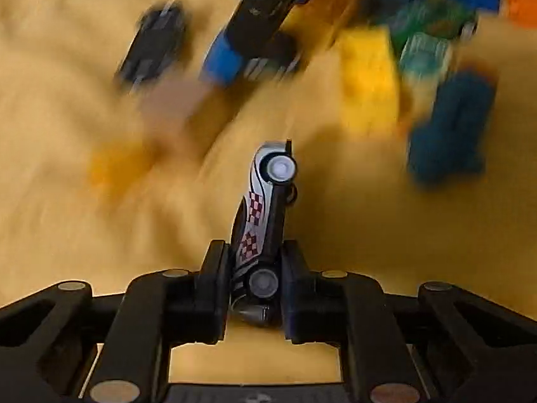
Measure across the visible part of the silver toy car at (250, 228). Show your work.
Physical size ≈ 1.4 cm
Opposite edges: (233, 226), (282, 234)
Size in the image = √((282 − 233)² + (234 − 226)²) = 50 px
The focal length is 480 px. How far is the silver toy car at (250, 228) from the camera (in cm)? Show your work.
Distance from the camera = focal length × physical size / size in the image = 480 × 1.4 / 50 = 13.4 cm
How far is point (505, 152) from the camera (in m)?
0.180
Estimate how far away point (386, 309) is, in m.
0.085
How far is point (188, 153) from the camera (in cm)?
20.0
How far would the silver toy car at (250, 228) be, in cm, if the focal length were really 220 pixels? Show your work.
Distance from the camera = focal length × physical size / size in the image = 220 × 1.4 / 50 = 6.2 cm
